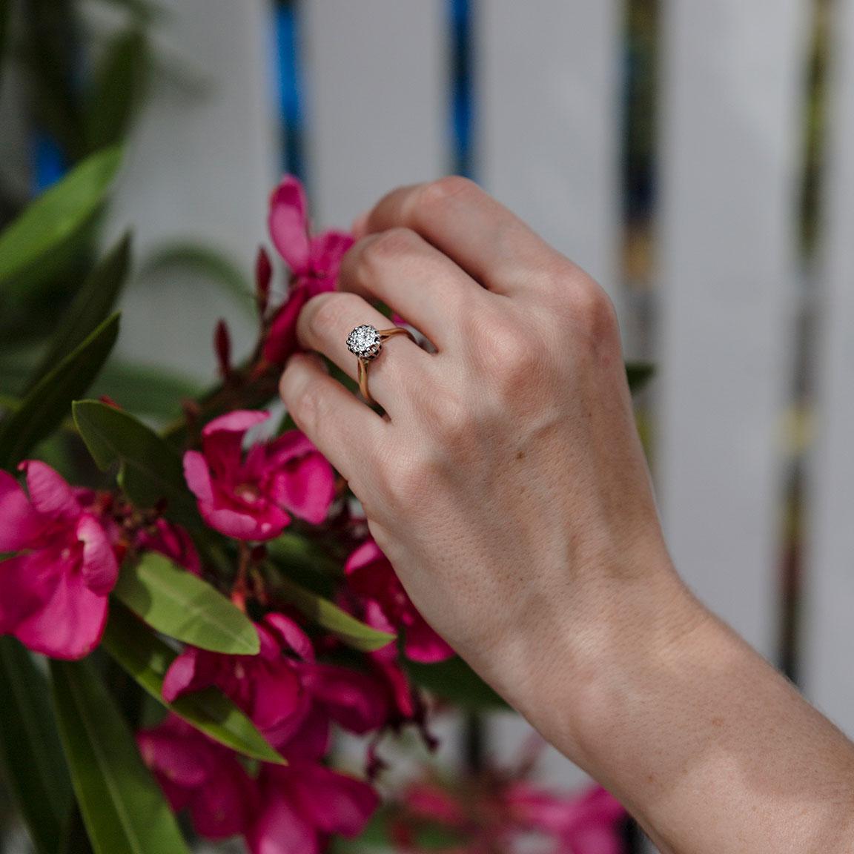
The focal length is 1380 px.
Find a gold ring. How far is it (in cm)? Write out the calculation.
Location: (371, 349)
Edges: (359, 389), (379, 329)
Apparent size = √((379 - 359)² + (389 - 329)²) = 63 px
True size ≈ 1.7 cm
Depth = focal length · true size / apparent size = 1380 · 1.7 / 63 = 37.2 cm
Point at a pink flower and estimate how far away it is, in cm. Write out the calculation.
Location: (285, 689)
Edges: (175, 660), (385, 717)
Apparent size = √((385 - 175)² + (717 - 660)²) = 218 px
True size ≈ 5.9 cm
Depth = focal length · true size / apparent size = 1380 · 5.9 / 218 = 37.3 cm
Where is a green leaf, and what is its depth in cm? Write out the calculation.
Location: (189, 706)
Edges: (107, 623), (282, 763)
Apparent size = √((282 - 107)² + (763 - 623)²) = 224 px
True size ≈ 6.1 cm
Depth = focal length · true size / apparent size = 1380 · 6.1 / 224 = 37.6 cm
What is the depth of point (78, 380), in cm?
40.3
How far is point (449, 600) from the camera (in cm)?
37.9
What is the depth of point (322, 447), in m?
0.381
